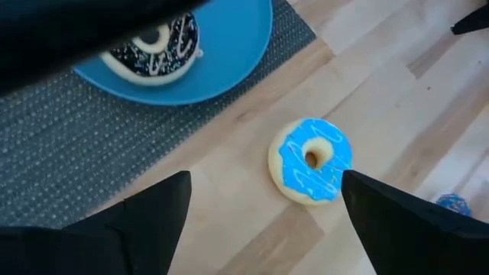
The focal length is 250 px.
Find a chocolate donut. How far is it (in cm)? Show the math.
Position in the image: (151, 60)
Opposite edges: (120, 76), (199, 37)
Apparent size = √((199 - 120)² + (76 - 37)²) = 88 px
Physical size ≈ 7.1 cm
Depth = focal length · physical size / apparent size = 250 · 7.1 / 88 = 20.2 cm
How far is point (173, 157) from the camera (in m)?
0.223
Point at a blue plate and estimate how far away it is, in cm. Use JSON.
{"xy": [234, 21], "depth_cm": 25.3}
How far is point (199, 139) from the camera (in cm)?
23.2
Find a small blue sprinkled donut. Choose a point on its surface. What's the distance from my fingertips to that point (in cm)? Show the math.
Where the fingertips would meet: pixel (269, 183), depth ≈ 11.0 cm
Small blue sprinkled donut: pixel (308, 180), depth ≈ 21.8 cm
Forward = object depth - fingertip depth = 21.8 - 11.0 = 10.8 cm
Right of the fingertips ≈ 4.4 cm
Down from the fingertips ≈ 1.7 cm
Distance = √(forward² + right² + down²) = √(10.8² + 4.4² + 1.7²) = 11.8 cm
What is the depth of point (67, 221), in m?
0.194
